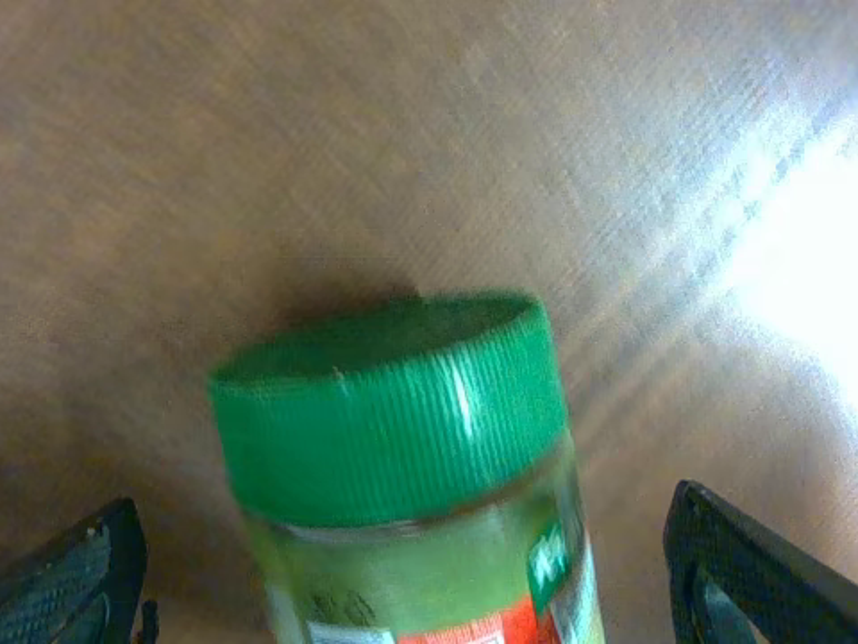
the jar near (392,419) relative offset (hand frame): Right: 0.1 cm, up: 2.0 cm and forward: 0.2 cm.
